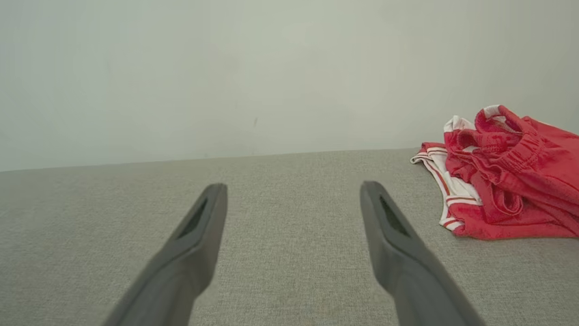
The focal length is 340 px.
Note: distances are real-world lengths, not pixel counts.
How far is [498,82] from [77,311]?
2.303 ft

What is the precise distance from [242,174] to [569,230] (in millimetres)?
358

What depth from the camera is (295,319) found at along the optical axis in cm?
23.1

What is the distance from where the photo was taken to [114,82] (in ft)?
2.242

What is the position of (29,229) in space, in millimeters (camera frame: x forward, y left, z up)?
(368, 288, -74)

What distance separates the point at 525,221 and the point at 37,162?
94.1 cm

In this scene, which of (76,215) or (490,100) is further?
(490,100)

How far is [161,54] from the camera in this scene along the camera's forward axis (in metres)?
0.650

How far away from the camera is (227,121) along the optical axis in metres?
0.690

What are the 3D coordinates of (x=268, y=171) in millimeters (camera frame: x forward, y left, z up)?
(445, 27, -11)

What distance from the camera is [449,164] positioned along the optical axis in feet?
1.205

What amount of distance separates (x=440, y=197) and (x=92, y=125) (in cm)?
70.6

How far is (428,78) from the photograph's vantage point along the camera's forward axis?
2.002 ft

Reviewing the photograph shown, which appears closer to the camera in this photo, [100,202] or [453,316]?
[453,316]

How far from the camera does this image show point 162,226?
0.346 meters

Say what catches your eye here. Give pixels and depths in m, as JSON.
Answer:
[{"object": "garment", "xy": [543, 184], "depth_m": 0.267}]

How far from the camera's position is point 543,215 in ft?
0.901
